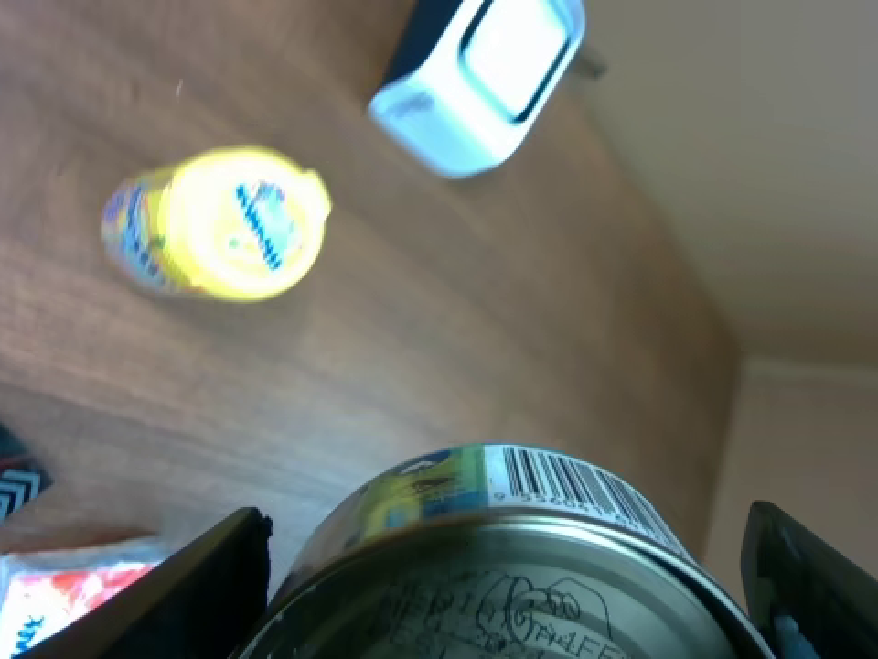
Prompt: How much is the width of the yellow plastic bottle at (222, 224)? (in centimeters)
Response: 5.6cm

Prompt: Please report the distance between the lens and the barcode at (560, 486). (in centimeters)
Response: 8.9cm

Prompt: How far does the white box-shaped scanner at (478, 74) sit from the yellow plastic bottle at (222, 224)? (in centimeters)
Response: 20.2cm

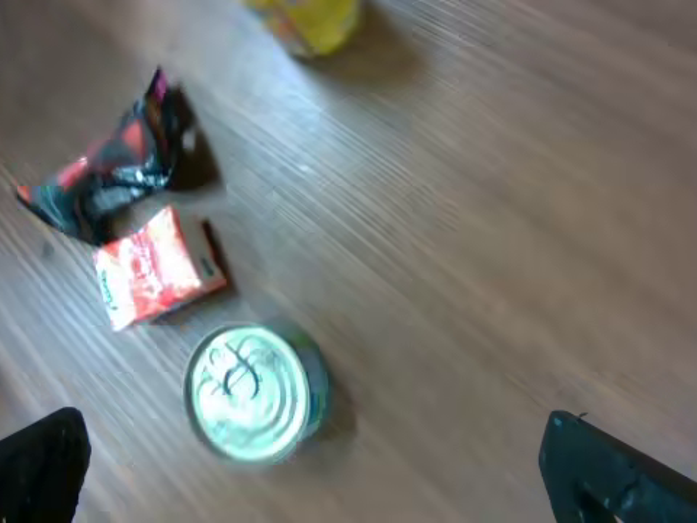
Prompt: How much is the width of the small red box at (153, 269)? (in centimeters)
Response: 5.4cm

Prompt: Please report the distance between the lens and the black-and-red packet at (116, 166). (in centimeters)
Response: 29.6cm

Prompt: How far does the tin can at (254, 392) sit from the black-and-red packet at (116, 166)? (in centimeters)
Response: 16.7cm

